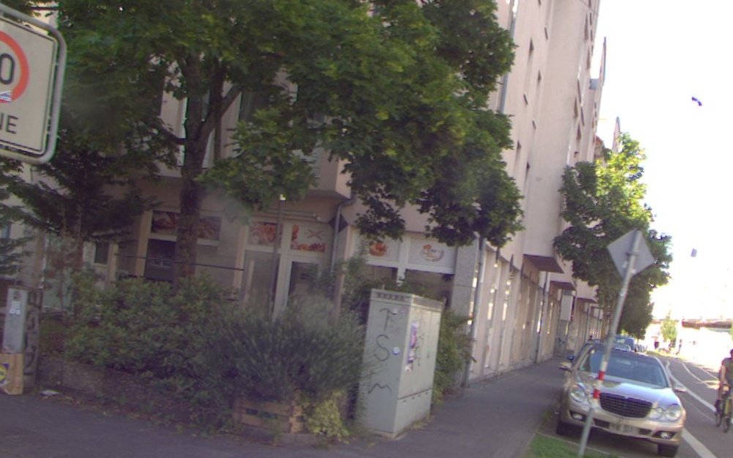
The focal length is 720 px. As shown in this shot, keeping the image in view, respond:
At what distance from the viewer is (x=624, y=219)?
69.0ft

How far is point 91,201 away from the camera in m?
17.2

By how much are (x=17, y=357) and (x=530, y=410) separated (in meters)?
9.16

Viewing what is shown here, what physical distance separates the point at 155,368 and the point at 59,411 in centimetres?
105

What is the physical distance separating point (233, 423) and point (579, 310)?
44.0 metres

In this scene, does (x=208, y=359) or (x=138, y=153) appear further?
(x=138, y=153)

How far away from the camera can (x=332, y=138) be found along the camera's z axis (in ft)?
24.5

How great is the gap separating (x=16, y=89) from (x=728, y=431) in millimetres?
15262

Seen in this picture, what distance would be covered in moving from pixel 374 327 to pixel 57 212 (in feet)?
36.4

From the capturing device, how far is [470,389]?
16327 mm

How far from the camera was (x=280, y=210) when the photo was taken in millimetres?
8461

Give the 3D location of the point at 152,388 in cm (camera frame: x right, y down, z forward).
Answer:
(-222, 160, 749)

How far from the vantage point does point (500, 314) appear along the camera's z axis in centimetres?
2060

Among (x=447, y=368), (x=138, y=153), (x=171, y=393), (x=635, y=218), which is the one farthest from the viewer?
(x=635, y=218)

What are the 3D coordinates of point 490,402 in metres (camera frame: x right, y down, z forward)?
(2.49, 3.35, 14.16)

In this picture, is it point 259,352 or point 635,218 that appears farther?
point 635,218

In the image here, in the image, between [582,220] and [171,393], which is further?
[582,220]

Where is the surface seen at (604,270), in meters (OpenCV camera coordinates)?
(7.11, 1.19, 21.35)

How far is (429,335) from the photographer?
31.4 ft

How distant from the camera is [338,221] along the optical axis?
16.8m

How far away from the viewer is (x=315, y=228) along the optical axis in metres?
17.4

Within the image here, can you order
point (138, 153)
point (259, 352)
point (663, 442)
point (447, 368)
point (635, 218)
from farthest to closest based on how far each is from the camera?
point (635, 218) → point (138, 153) → point (447, 368) → point (663, 442) → point (259, 352)

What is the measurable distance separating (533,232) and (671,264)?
1478 centimetres
